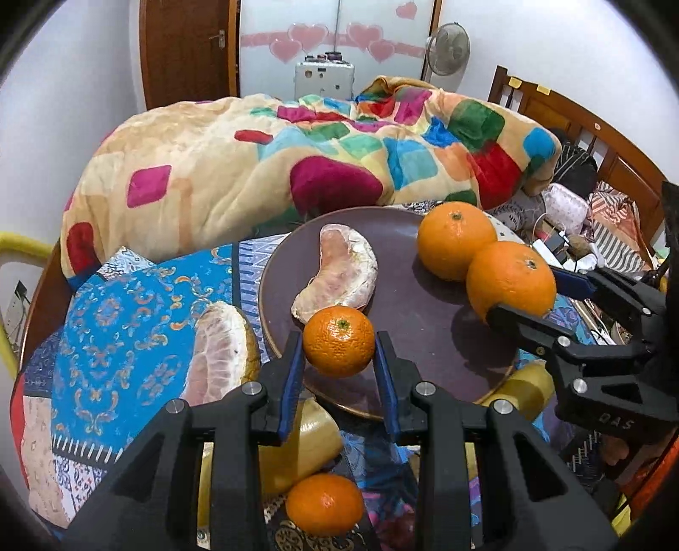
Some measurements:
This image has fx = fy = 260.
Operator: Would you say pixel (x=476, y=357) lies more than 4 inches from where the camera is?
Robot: Yes
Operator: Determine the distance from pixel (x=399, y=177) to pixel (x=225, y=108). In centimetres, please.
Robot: 58.2 centimetres
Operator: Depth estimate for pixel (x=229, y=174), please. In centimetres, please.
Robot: 37.7 centimetres
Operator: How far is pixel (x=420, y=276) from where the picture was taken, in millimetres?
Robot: 205 millimetres
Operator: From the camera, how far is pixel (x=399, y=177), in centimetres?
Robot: 46.6 centimetres
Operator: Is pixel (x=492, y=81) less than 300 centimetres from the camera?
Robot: Yes
